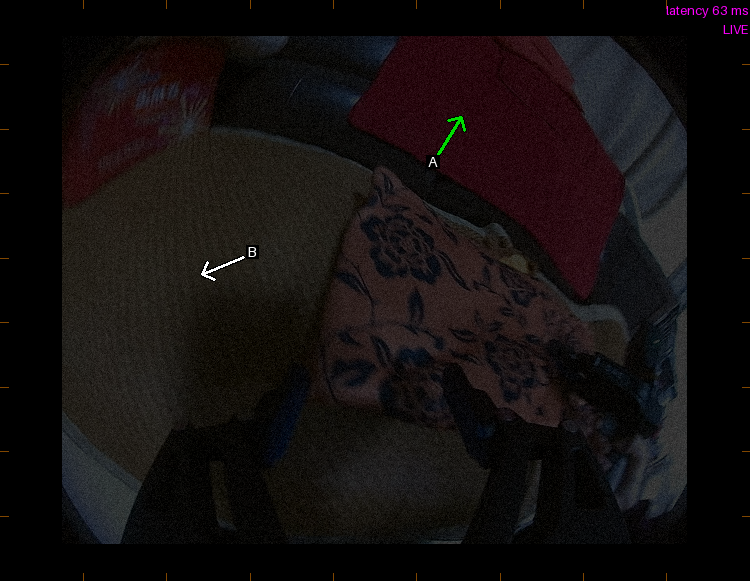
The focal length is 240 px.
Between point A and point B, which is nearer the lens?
point B
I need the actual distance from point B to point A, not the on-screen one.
46.2 cm
